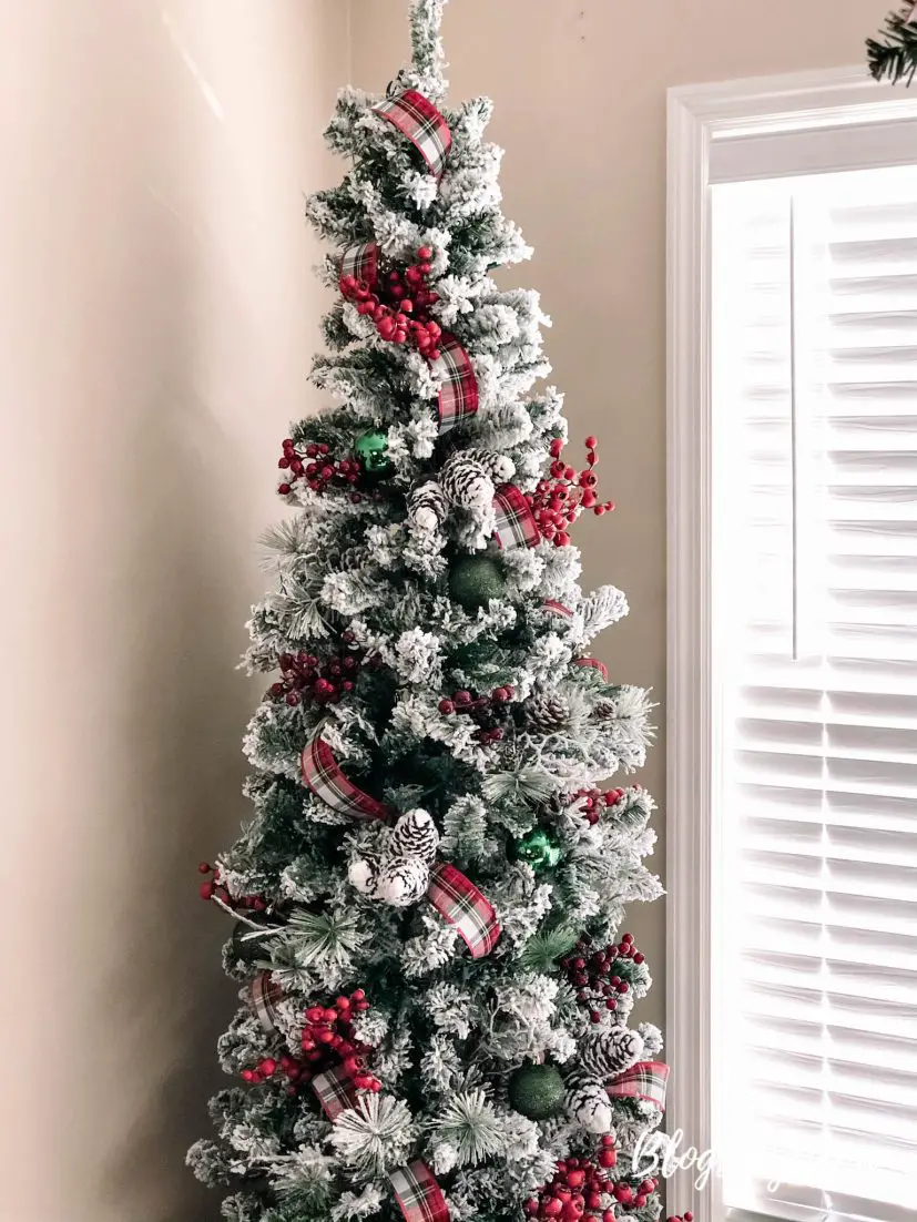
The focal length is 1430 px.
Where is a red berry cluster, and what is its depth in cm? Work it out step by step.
Location: (323, 1047)
Opposite edges: (253, 1086), (368, 1008)
Size in pixels = √((368 − 253)² + (1086 − 1008)²) = 139 px
Real size ≈ 18.0 cm
Distance from the camera = focal length × real size ÷ size in pixels = 1430 × 18.0 ÷ 139 = 185.2 cm
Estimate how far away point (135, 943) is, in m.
2.108
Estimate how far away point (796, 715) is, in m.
2.443
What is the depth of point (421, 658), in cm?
186.1
